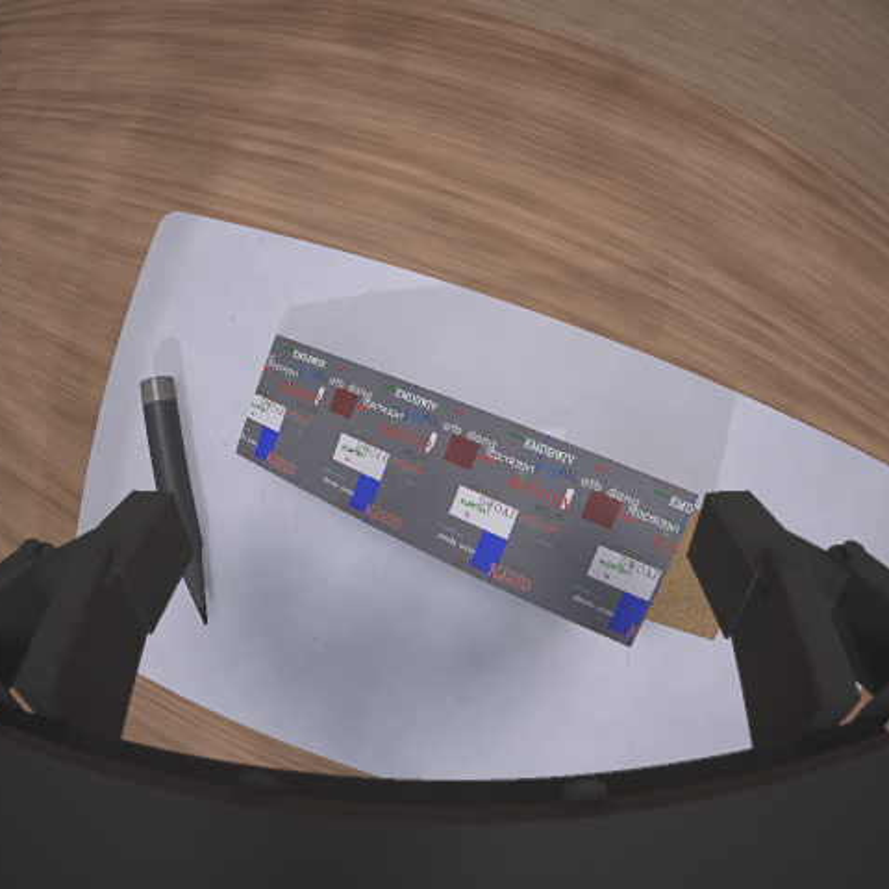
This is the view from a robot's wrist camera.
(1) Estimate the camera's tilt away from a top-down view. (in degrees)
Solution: roughly 4 deg
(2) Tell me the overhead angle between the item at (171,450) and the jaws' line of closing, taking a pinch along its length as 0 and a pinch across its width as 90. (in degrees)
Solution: roughly 80 deg
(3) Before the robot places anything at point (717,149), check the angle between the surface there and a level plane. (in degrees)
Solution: roughly 0 deg
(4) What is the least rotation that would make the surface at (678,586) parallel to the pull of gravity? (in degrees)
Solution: roughly 90 deg
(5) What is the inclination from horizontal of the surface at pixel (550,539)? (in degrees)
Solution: roughly 19 deg
